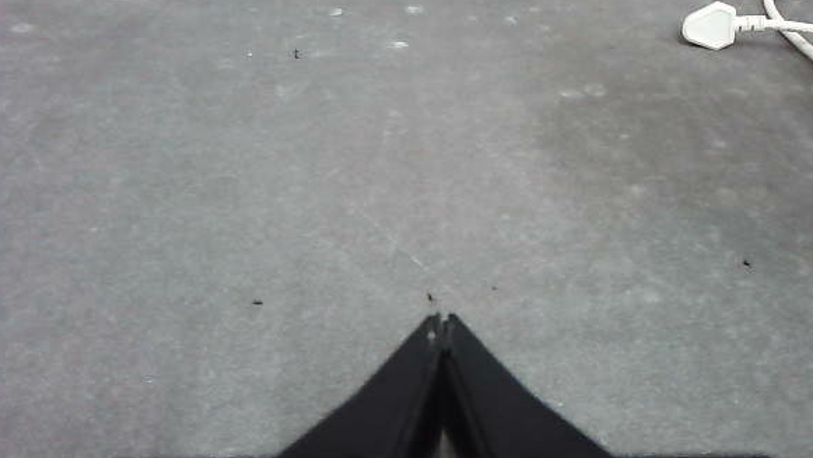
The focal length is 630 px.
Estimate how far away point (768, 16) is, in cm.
52.4
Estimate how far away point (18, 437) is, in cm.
21.3
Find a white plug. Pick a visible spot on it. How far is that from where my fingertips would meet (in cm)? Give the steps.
Where the fingertips would meet: at (441, 335), depth ~ 13.3 cm
White plug: at (708, 27), depth ~ 46.8 cm
Ahead = object depth - fingertip depth = 46.8 - 13.3 = 33.5 cm
Right of the fingertips ~ 19.6 cm
Down from the fingertips ~ -15.8 cm
Distance = sqrt(ahead**2 + right**2 + down**2) = sqrt(33.5**2 + 19.6**2 + (-15.8)**2) = 41.9 cm
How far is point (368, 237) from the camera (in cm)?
29.6
